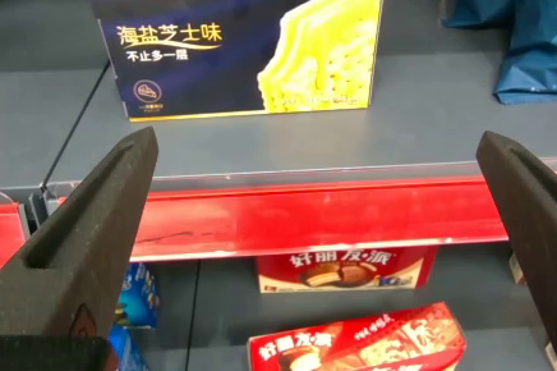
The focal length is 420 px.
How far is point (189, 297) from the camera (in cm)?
63.2
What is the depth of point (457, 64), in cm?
33.3
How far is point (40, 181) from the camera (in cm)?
23.5
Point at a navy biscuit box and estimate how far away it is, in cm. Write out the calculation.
Position in the image: (235, 30)
Edges: (101, 30), (379, 14)
Size in the image = sqrt((379 - 101)^2 + (30 - 14)^2) = 278 px
Physical size ≈ 16.9 cm
Distance from the camera = focal length * physical size / size in the image = 420 * 16.9 / 278 = 25.5 cm
